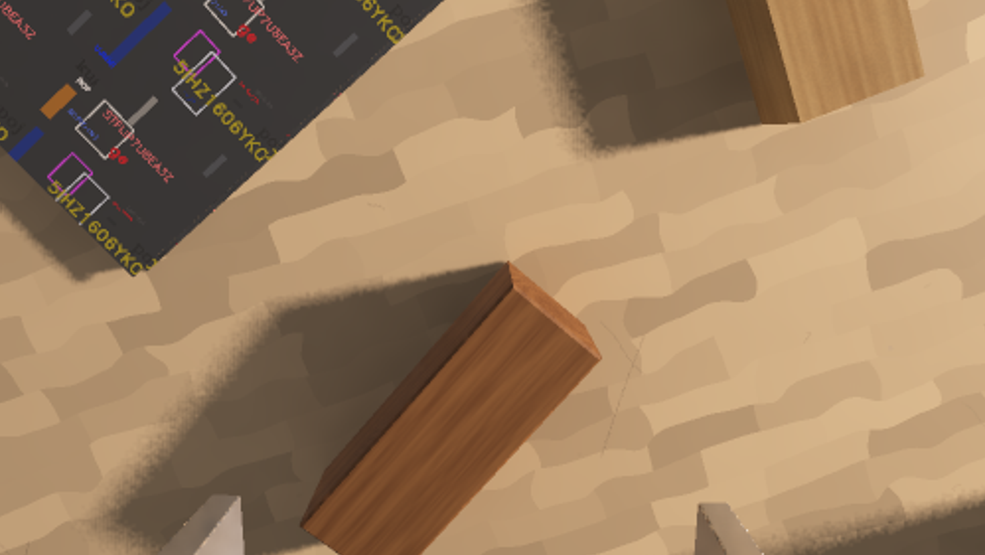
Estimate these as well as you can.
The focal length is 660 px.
Specify the displacement of the fingertips to the spot at pixel x=648, y=10, resolved along the gripper's left-right, up-down and forward-back axes.
right by 5.1 cm, then up by 10.6 cm, then forward by 12.1 cm

what's the forward distance to the block at x=451, y=425 from the fingertips along the gripper's pointing direction
roughly 8.4 cm

How far ahead of the fingertips is the spot at pixel x=539, y=459, measured along the gripper's pointing direction?
roughly 12.2 cm

How far laterally do the gripper fingers have to travel to be aligned with the block at x=451, y=425?
left by 1.0 cm

Which side of the fingers is the spot at pixel x=539, y=459 on, and how far over?
right by 1.9 cm

